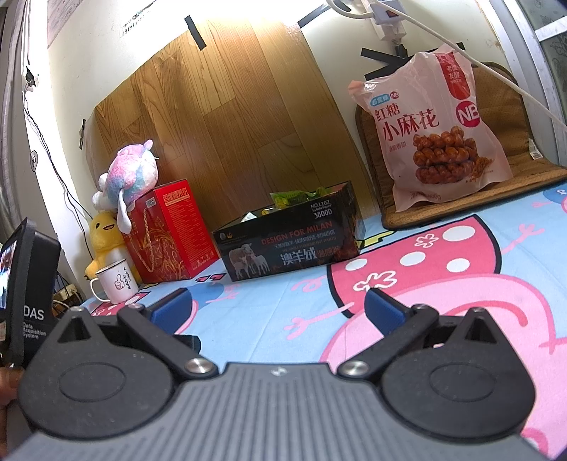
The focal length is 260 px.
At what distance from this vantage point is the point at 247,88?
45.9 centimetres

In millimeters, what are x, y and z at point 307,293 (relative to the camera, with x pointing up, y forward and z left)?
(-69, 267, -32)

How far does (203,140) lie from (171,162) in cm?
11.0

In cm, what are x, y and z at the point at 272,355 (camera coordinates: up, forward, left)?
(-10.2, 19.0, 0.3)

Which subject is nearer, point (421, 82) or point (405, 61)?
point (421, 82)

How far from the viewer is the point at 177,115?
528 mm

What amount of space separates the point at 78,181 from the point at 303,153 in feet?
2.530

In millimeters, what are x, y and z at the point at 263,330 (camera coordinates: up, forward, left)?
(-96, 230, 12)

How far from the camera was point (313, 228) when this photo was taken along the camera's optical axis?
1.031 ft

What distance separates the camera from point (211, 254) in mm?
554

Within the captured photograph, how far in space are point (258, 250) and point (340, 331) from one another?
7.45 inches

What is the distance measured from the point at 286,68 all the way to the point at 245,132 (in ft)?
0.488

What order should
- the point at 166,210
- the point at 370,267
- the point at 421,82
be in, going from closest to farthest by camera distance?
1. the point at 370,267
2. the point at 421,82
3. the point at 166,210

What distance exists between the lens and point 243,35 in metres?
0.425

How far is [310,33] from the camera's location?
0.402 metres

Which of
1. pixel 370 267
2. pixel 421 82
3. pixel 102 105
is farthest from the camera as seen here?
pixel 102 105

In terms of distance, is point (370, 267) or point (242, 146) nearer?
point (370, 267)

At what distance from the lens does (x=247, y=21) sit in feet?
1.353

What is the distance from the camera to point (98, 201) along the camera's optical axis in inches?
21.34

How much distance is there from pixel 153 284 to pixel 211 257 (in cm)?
16.3

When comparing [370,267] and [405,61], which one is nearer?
[370,267]

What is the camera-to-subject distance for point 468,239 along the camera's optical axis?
21.6cm

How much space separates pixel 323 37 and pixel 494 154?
36.2cm
